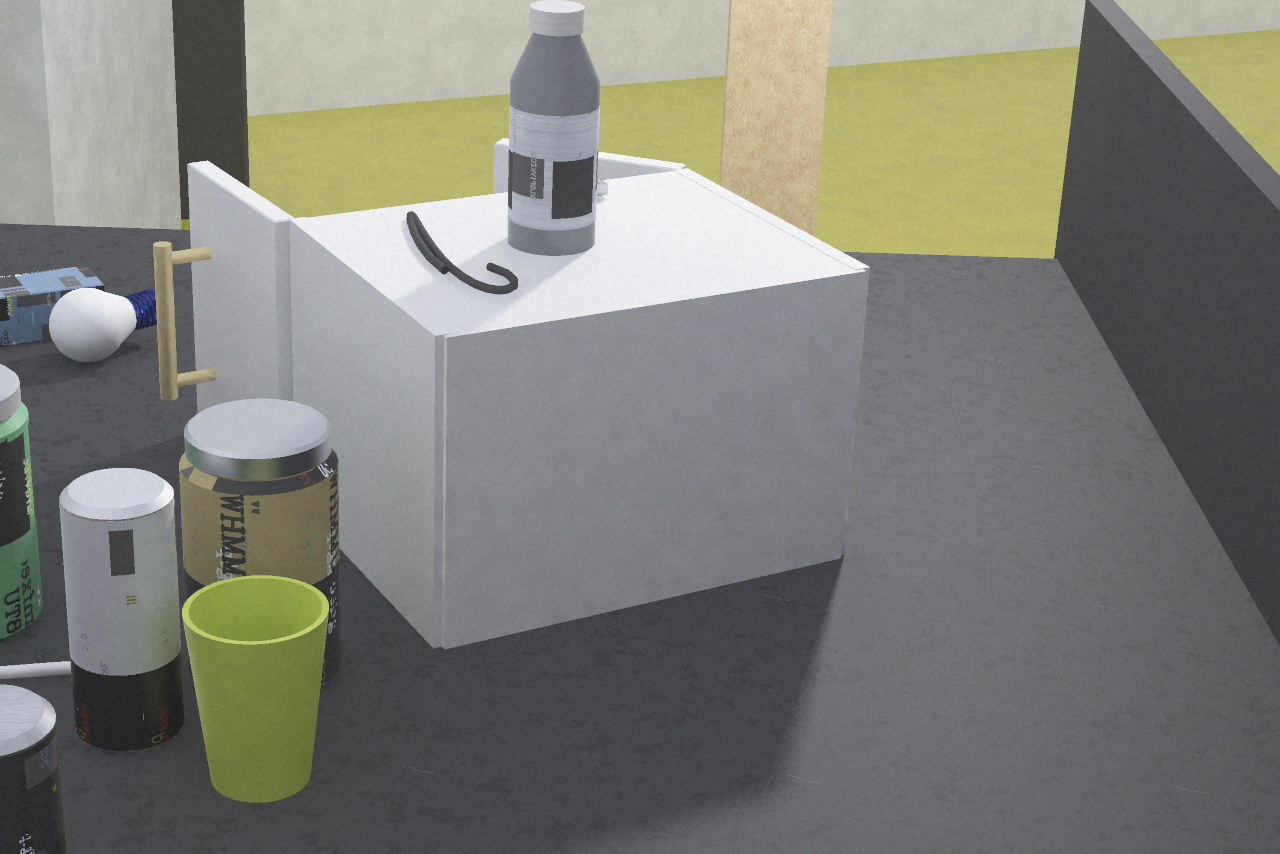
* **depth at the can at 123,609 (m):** 1.1
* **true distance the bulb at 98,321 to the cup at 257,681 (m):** 0.6
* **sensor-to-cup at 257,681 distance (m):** 1.0
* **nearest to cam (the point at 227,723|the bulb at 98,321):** point at 227,723
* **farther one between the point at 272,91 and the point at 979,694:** point at 272,91
